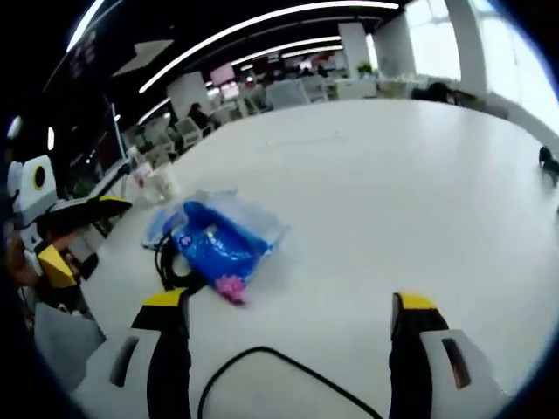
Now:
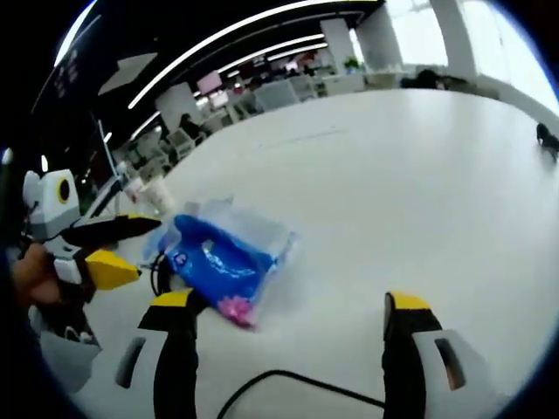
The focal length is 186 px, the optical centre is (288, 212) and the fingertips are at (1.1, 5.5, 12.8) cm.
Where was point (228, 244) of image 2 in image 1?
[230, 230]
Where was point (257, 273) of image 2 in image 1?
[253, 257]
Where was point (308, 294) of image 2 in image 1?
[296, 279]
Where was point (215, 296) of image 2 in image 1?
[214, 275]
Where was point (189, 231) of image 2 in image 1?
[197, 216]
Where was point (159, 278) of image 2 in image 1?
[162, 259]
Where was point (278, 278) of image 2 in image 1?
[271, 261]
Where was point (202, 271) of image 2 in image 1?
[204, 252]
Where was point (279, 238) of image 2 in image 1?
[275, 228]
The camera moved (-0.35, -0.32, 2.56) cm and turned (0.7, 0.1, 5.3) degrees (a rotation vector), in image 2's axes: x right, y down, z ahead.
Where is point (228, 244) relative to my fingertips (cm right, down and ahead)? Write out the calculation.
Match in image 1: (230, 230)
Lens distortion: small
Corrected for the turn = (230, 230) rotated by (-0.7, -0.1, -5.3) degrees = (232, 238)
Disparity in y = 238 - 244 = -6 px, too small to triangulate
Estimated depth ≈ 17.0 cm
Right of the camera ≈ -5.8 cm
Down from the camera ≈ 3.1 cm
Offset = (right, down, depth) - fingertips = (-5.8, 3.1, 17.0) - (1.1, 5.5, 12.8) = (-6.9, -2.4, 4.2) cm
Between the fingers? no
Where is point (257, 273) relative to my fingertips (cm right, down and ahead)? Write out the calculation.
Match in image 1: (253, 257)
Lens distortion: too large to triangulate
Estimated depth ≈ 15.3 cm
Right of the camera ≈ -2.7 cm
Down from the camera ≈ 5.3 cm
Offset = (right, down, depth) - fingertips = (-2.7, 5.3, 15.3) - (1.1, 5.5, 12.8) = (-3.8, -0.2, 2.5) cm
Between the fingers? no
